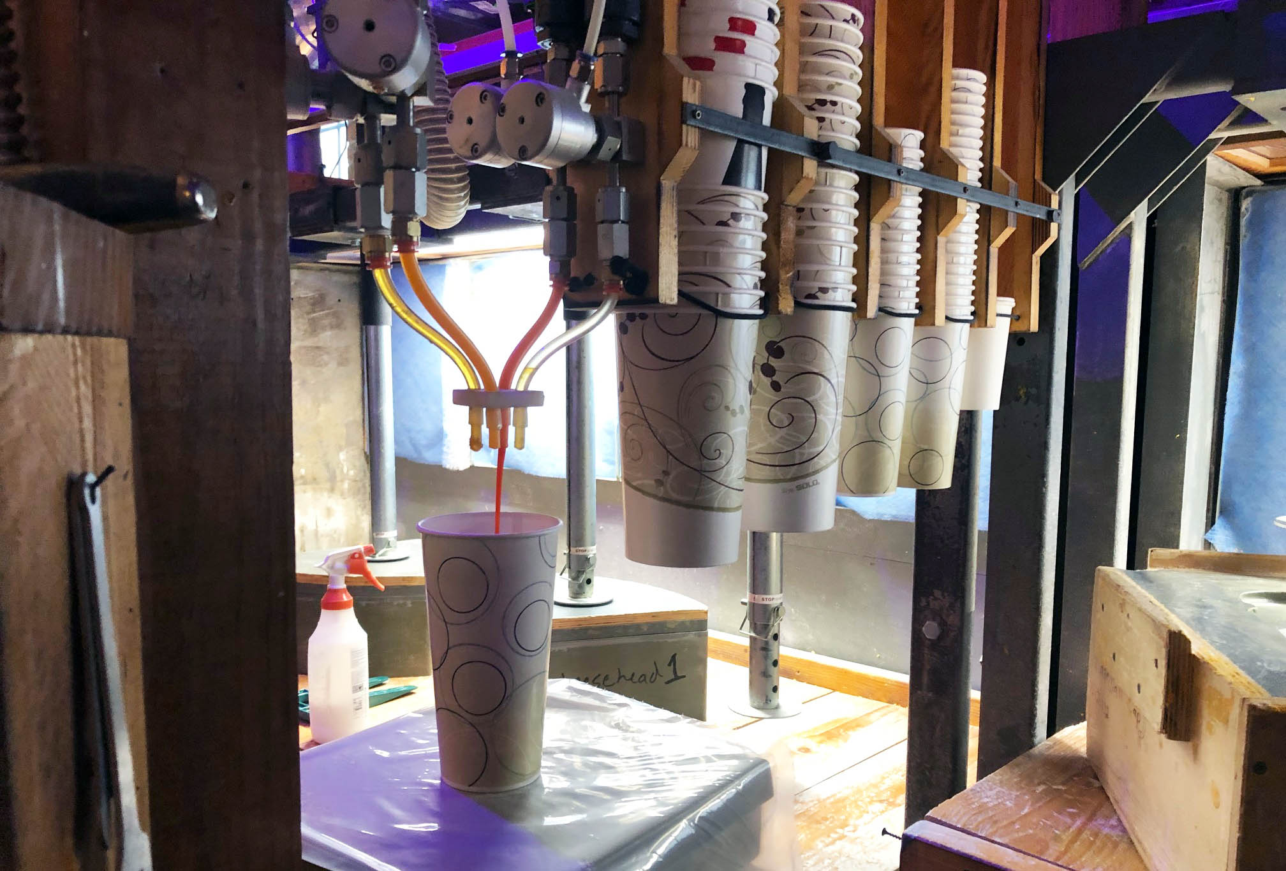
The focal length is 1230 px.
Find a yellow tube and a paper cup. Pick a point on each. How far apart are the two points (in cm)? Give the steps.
Yellow tube: pixel (454, 333), depth: about 67.8 cm
Paper cup: pixel (489, 643), depth: about 73.2 cm
Difference in the image plane: about 18.1 cm
Depth difference = 73.2 - 67.8 = 5.4 cm
Distance = sqrt(difference in the image plane^2 + depth difference^2) = sqrt(18.1^2 + 5.4^2) = 18.9 cm
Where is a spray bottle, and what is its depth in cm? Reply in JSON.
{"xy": [340, 650], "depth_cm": 108.8}
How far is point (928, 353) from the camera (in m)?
0.930
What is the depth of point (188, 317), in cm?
55.4
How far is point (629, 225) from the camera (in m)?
0.727
